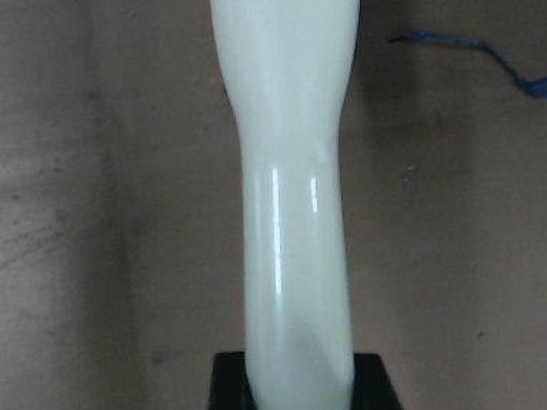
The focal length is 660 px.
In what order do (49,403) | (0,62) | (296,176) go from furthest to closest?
(49,403) → (0,62) → (296,176)

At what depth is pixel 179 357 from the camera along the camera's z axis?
30.8 cm

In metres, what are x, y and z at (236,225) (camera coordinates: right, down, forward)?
(-0.017, 0.009, 0.304)

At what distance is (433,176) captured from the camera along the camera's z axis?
30.9 centimetres

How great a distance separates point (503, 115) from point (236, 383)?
8.50 inches

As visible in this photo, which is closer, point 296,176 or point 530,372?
point 296,176

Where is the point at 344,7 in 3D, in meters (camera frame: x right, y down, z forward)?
(0.016, -0.044, 0.145)

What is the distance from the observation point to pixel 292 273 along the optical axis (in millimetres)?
143

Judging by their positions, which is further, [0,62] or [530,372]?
[530,372]

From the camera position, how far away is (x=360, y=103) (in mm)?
302

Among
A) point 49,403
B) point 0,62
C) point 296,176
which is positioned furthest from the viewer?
point 49,403

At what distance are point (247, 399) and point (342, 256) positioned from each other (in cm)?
3.6

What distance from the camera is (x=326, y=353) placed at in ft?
0.47

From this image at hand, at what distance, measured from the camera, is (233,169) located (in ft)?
0.98

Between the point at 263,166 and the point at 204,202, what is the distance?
0.16 metres

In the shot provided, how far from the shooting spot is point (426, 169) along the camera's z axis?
30.8 centimetres

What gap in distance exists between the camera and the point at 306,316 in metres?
0.14

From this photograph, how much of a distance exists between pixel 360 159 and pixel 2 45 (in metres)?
0.17

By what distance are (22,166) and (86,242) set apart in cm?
4.4

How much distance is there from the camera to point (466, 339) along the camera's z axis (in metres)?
0.32

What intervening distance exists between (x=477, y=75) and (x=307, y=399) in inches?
8.26

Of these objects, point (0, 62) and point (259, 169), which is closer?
point (259, 169)

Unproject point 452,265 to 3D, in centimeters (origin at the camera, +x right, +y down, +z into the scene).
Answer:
(8.3, 2.8, 31.5)
